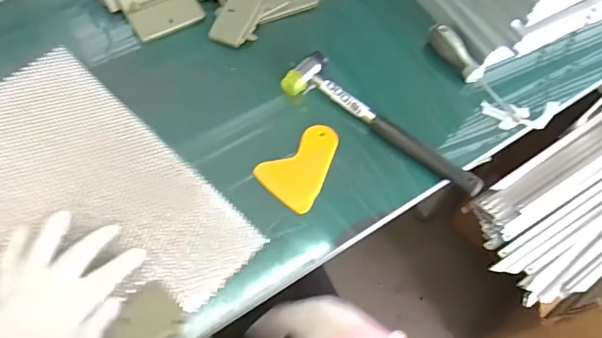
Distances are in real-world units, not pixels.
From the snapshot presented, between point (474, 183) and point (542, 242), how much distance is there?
256mm

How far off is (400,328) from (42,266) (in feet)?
3.12

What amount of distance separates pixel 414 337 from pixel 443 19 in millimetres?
825

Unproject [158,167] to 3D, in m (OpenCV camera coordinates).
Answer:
(-0.148, -0.002, 0.490)

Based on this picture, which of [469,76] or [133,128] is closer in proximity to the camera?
[133,128]

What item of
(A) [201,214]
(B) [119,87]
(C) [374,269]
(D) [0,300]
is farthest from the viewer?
(C) [374,269]

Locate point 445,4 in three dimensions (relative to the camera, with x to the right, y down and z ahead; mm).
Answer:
(182, -208, 597)

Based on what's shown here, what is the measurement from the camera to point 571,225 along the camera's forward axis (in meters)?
0.69

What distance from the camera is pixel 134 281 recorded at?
42.8cm

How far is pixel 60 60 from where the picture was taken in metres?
0.53

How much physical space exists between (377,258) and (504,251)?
557mm

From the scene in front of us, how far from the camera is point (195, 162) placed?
106.0 centimetres

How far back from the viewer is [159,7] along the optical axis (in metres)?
0.58

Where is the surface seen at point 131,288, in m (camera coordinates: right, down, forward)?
(-0.152, 0.107, 0.425)

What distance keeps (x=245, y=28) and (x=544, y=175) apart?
47.8cm

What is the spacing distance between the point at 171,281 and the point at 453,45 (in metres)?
0.42

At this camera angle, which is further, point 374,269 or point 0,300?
point 374,269

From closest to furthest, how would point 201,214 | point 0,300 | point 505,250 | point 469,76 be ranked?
point 0,300 → point 201,214 → point 469,76 → point 505,250

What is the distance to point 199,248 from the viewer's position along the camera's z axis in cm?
45.5

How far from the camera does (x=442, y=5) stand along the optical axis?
0.60 meters

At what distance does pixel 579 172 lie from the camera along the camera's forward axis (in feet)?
2.32

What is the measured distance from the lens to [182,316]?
42.0 centimetres

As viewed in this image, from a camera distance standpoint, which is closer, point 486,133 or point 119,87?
point 486,133
